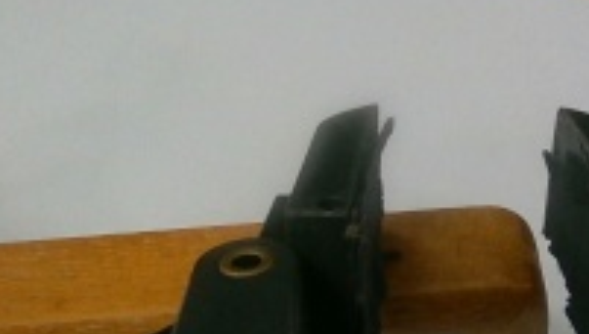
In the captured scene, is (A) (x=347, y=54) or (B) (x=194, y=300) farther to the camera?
(A) (x=347, y=54)

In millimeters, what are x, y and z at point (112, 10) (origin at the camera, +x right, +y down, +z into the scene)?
(-112, -99, 420)

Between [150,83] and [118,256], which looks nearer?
[118,256]

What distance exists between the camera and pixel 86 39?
1.323ft

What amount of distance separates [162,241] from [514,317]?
0.06 metres

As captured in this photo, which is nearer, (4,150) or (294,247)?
(294,247)

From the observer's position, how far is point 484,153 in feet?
0.91

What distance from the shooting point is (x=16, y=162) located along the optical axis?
1.117ft

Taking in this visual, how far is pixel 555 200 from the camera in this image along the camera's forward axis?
0.326 feet

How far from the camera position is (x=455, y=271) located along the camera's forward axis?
0.308 feet

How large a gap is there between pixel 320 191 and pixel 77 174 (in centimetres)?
26.7

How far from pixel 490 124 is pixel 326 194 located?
8.97 inches

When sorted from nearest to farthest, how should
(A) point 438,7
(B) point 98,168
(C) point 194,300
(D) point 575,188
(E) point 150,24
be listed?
(C) point 194,300
(D) point 575,188
(B) point 98,168
(A) point 438,7
(E) point 150,24

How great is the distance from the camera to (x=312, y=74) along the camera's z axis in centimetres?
33.7

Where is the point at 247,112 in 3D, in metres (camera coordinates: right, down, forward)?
(-0.022, -0.027, 0.328)

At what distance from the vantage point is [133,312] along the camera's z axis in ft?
0.32

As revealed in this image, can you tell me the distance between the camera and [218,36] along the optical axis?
0.38 meters

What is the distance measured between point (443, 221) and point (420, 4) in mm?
280

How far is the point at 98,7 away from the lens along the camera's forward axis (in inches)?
16.83

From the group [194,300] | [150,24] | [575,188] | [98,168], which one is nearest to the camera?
[194,300]

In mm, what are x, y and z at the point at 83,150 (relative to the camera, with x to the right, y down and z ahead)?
(-102, -8, 335)

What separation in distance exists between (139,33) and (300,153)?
154 mm

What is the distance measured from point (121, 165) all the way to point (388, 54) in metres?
0.14
